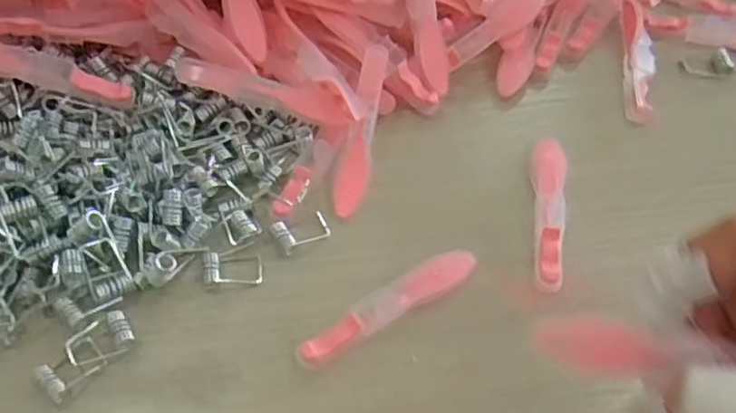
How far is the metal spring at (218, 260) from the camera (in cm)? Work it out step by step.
Endpoints: (203, 268), (263, 268)
Actual span ≈ 2.3 cm
Span in pixels = 263 − 203 = 60 px
Focal length ≈ 690 px
Distance = focal length × actual span ÷ span in pixels = 690 × 2.3 ÷ 60 = 26.4 cm
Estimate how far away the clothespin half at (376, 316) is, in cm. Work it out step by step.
Endpoints: (297, 357), (474, 255)
Actual span ≈ 7.7 cm
Span in pixels = √((474 − 297)² + (357 − 255)²) = 204 px
Distance = focal length × actual span ÷ span in pixels = 690 × 7.7 ÷ 204 = 26.0 cm
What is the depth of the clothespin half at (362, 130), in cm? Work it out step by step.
Endpoints: (384, 46), (342, 218)
Actual span ≈ 7.6 cm
Span in pixels = √((384 − 342)² + (218 − 46)²) = 177 px
Distance = focal length × actual span ÷ span in pixels = 690 × 7.6 ÷ 177 = 29.6 cm
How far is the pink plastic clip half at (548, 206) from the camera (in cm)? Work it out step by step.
Endpoints: (548, 138), (548, 291)
Actual span ≈ 6.4 cm
Span in pixels = 291 − 138 = 153 px
Distance = focal length × actual span ÷ span in pixels = 690 × 6.4 ÷ 153 = 28.9 cm
